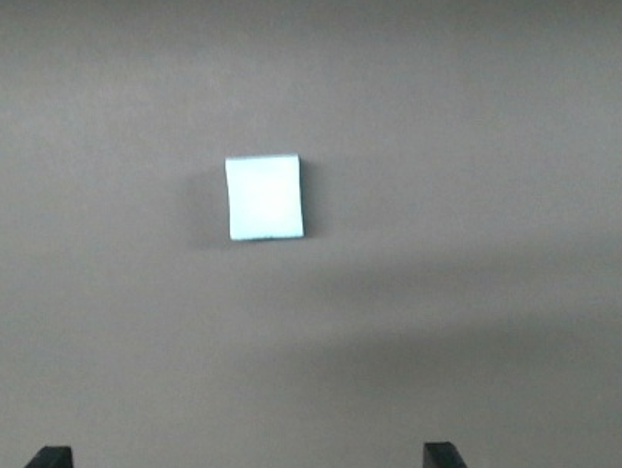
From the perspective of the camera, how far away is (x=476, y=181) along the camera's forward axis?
0.530 metres

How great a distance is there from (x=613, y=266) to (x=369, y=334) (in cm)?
22.6

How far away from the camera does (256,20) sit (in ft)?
1.667

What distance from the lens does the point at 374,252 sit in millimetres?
535

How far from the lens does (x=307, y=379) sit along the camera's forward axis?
1.795 ft

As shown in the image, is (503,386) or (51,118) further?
(503,386)

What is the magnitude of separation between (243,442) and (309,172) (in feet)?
0.848

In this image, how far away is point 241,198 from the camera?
467 mm

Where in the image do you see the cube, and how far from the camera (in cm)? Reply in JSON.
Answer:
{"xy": [264, 198], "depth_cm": 46.7}

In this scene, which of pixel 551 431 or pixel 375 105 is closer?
pixel 375 105

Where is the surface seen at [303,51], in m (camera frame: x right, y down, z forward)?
(-0.007, -0.154, 0.512)

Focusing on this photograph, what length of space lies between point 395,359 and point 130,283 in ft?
0.822

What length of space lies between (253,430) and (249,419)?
0.012 metres

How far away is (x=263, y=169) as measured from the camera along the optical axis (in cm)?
46.4

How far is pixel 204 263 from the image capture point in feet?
1.743

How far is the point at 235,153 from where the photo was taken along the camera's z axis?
20.50 inches

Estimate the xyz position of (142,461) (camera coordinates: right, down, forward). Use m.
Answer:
(-0.160, 0.215, 0.552)

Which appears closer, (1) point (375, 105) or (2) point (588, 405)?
(1) point (375, 105)
